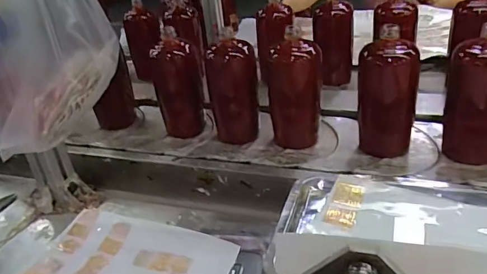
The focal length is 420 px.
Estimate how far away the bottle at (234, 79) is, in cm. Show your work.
Edge pixels: (227, 26), (237, 145)
True size ≈ 19.7 cm
Apparent size = √((237 - 227)² + (145 - 26)²) = 119 px
Distance from the camera = focal length × true size / apparent size = 420 × 19.7 / 119 = 69.5 cm
